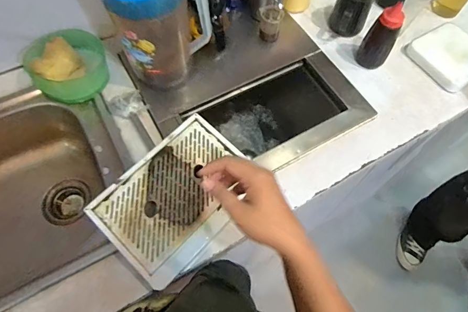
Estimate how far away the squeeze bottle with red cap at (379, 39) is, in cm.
78.2
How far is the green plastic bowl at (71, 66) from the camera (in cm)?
77.6
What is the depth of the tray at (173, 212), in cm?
63.1
